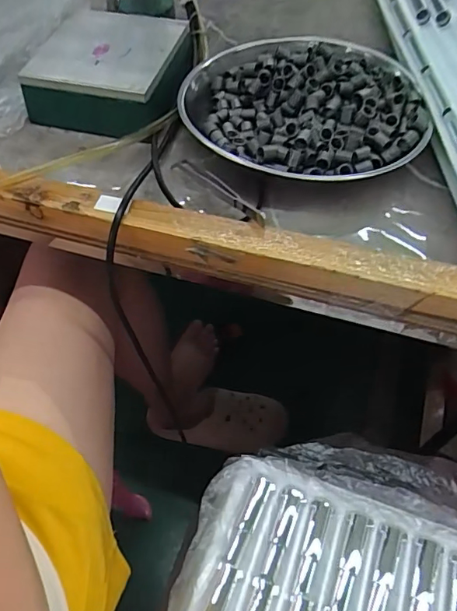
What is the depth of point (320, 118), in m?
0.40
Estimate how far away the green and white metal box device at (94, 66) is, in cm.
46.5
